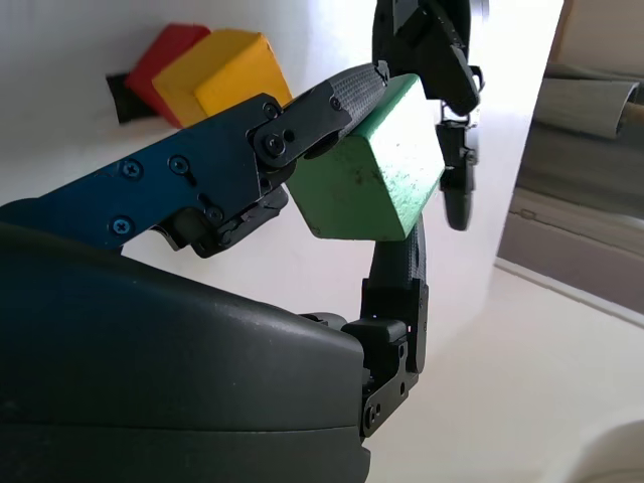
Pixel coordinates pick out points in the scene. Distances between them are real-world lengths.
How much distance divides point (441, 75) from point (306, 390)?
0.235m

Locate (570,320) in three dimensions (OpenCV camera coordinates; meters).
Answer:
(0.577, 0.187, 0.944)

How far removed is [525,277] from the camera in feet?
3.452

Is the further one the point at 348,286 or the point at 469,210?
the point at 348,286

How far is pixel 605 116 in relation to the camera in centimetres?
179.1

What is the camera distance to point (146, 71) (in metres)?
0.242

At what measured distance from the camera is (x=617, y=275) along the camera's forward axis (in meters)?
1.914

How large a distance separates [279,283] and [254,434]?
366 millimetres

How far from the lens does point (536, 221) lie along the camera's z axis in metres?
2.133

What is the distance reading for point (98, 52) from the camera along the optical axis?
0.231m

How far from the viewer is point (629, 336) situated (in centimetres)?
93.2

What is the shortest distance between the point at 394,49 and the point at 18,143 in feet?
0.785

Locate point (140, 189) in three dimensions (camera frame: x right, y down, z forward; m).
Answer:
(-0.035, -0.010, 0.073)

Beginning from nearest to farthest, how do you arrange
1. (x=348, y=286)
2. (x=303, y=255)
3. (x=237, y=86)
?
(x=237, y=86), (x=303, y=255), (x=348, y=286)

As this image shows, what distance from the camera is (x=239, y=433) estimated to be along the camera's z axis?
0.217 ft

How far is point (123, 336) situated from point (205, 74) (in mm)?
174

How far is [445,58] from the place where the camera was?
9.70 inches

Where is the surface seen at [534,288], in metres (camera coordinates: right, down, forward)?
(0.532, 0.119, 1.023)

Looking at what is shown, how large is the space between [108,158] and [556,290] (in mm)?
1079

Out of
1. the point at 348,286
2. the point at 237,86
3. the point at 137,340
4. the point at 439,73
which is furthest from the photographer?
the point at 348,286

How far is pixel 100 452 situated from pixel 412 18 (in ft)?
0.885

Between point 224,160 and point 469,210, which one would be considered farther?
point 469,210

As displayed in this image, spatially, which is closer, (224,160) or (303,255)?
(224,160)
